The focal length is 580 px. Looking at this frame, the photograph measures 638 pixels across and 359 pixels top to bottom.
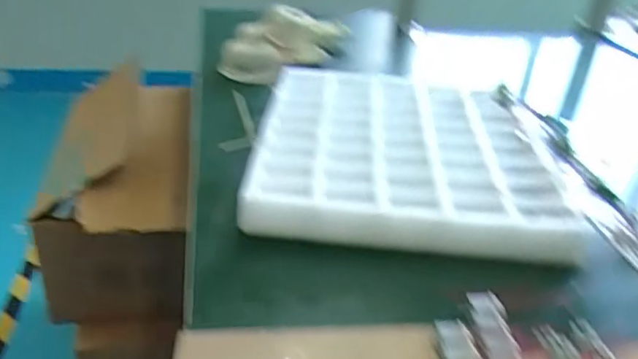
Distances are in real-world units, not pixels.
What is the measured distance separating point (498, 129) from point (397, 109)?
0.12 m

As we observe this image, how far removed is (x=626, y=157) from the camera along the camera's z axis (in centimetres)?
150.5

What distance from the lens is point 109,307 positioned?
1.08 m

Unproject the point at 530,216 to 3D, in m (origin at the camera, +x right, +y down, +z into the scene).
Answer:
(0.189, 0.033, 0.516)

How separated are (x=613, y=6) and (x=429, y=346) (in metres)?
1.13

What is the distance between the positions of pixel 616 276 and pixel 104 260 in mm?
815

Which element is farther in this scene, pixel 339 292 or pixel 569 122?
pixel 569 122

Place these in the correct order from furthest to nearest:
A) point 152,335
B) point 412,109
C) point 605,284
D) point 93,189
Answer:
1. point 152,335
2. point 93,189
3. point 412,109
4. point 605,284

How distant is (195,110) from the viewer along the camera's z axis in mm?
955

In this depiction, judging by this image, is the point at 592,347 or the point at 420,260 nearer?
the point at 592,347

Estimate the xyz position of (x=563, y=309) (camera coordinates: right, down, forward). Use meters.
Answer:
(0.199, 0.105, 0.468)

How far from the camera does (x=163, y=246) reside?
3.165 feet

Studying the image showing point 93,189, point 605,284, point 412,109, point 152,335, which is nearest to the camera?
point 605,284

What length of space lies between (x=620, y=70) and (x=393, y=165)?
98.8 cm

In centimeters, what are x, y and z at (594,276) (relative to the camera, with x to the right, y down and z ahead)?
(24.9, 8.8, 52.1)

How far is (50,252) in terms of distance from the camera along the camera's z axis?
1028 mm

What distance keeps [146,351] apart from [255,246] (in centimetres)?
71.0

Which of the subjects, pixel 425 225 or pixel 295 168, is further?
pixel 295 168

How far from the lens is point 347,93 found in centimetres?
72.2

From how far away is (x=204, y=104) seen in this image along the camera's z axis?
0.93 m

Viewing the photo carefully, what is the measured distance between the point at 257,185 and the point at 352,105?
0.731 feet

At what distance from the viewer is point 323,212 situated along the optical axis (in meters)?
0.50

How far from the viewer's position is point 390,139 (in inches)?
24.19
